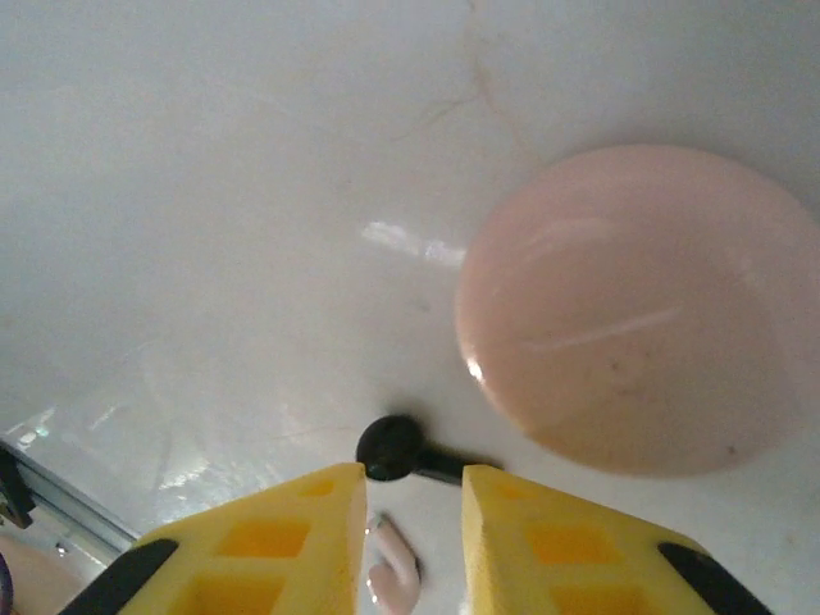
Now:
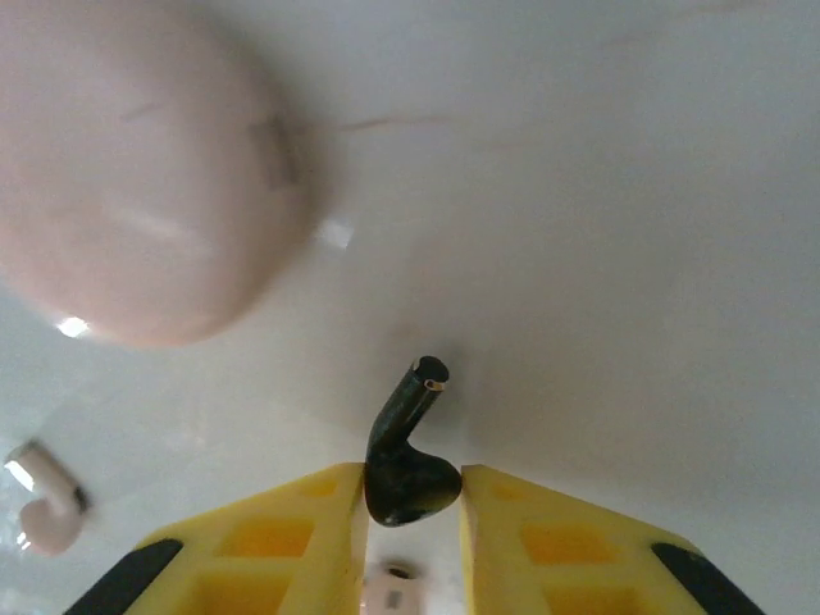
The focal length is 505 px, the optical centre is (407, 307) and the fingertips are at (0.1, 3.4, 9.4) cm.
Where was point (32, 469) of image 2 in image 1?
[387, 540]
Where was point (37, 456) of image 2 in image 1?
[390, 529]
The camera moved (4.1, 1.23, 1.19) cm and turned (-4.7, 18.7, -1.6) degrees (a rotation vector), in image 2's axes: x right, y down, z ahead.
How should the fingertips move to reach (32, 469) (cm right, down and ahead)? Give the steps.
Match in image 1: (387, 540)
Lens distortion: small
Without the rotation = (387, 540) rotated by (4.7, -18.7, 1.6) degrees = (211, 503)
Parallax in x = 211 - 32 = 179 px
Pixels from centre = 211 - 407 = -196 px
Depth = (focal length × move right - pixels from centre × move ahead) / parallax = (505 × 4.1 - (-196) × 1.19) / 179 = (2070.5 - (-233.24)) / 179 = 2303.74 / 179 = 12.9 cm
Right of the camera = (x - centre x) × depth / focal length = (32 - 407) × 12.9 / 505 = -9.6 cm
Down from the camera = (y - centre y) × depth / focal length = (469 - 307) × 12.9 / 505 = 4.1 cm
From the fingertips = (right, down, depth) - fingertips = (-9.6, 4.1, 12.9) - (0.1, 3.4, 9.4) = (-9.7, 0.7, 3.5) cm
Would the fingertips close on that exact spot? no
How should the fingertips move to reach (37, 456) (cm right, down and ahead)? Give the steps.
Match in image 1: (390, 529)
Lens distortion: small
Without the rotation = (390, 529) rotated by (4.7, -18.7, 1.6) degrees = (214, 491)
Parallax in x = 214 - 37 = 177 px
Pixels from centre = 214 - 407 = -193 px
Depth = (focal length × move right - pixels from centre × move ahead) / parallax = (505 × 4.1 - (-193) × 1.19) / 177 = (2070.5 - (-229.67)) / 177 = 2300.17 / 177 = 13.0 cm
Right of the camera = (x - centre x) × depth / focal length = (37 - 407) × 13.0 / 505 = -9.5 cm
Down from the camera = (y - centre y) × depth / focal length = (456 - 307) × 13.0 / 505 = 3.8 cm
From the fingertips = (right, down, depth) - fingertips = (-9.5, 3.8, 13.0) - (0.1, 3.4, 9.4) = (-9.6, 0.4, 3.6) cm
Would the fingertips close on that exact spot? no
